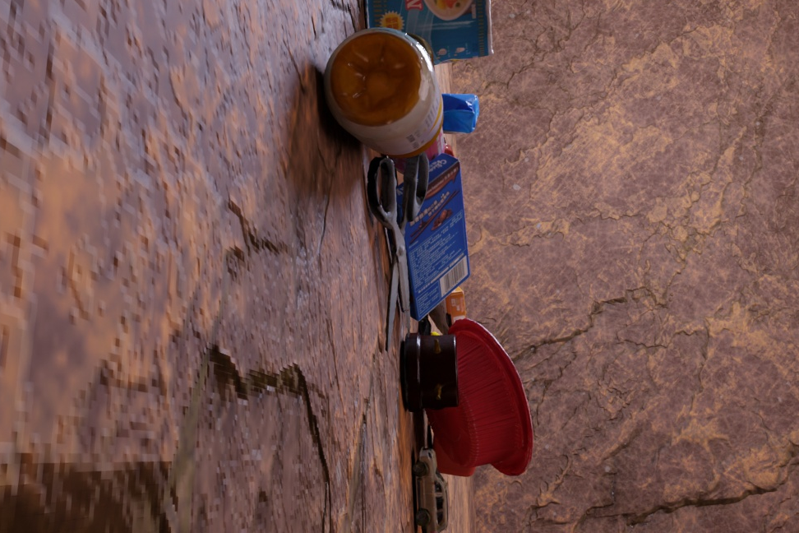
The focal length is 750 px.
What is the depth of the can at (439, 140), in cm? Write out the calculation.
Edge pixels: (419, 35), (404, 173)
Actual size ≈ 12.6 cm
Size in pixels = √((419 − 404)² + (173 − 35)²) = 139 px
Depth = focal length × actual size ÷ size in pixels = 750 × 12.6 ÷ 139 = 68.0 cm
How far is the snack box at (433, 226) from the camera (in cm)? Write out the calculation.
Edge pixels: (429, 162), (442, 302)
Actual size ≈ 13.9 cm
Size in pixels = √((442 − 429)² + (302 − 162)²) = 141 px
Depth = focal length × actual size ÷ size in pixels = 750 × 13.9 ÷ 141 = 73.9 cm
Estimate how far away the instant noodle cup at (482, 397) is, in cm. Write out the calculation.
Edge pixels: (469, 319), (469, 476)
Actual size ≈ 18.7 cm
Size in pixels = 476 − 319 = 157 px
Depth = focal length × actual size ÷ size in pixels = 750 × 18.7 ÷ 157 = 89.3 cm
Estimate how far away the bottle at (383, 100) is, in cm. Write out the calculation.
Edge pixels: (391, 28), (391, 157)
Actual size ≈ 9.0 cm
Size in pixels = 157 − 28 = 129 px
Depth = focal length × actual size ÷ size in pixels = 750 × 9.0 ÷ 129 = 52.3 cm
